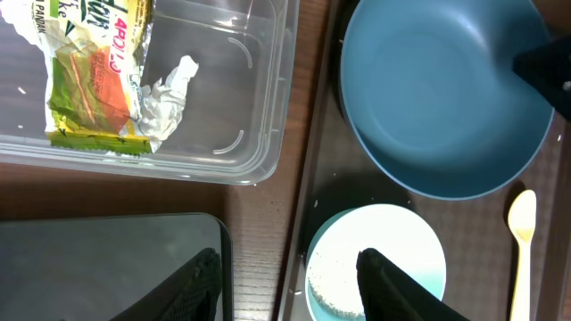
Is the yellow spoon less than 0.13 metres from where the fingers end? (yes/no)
no
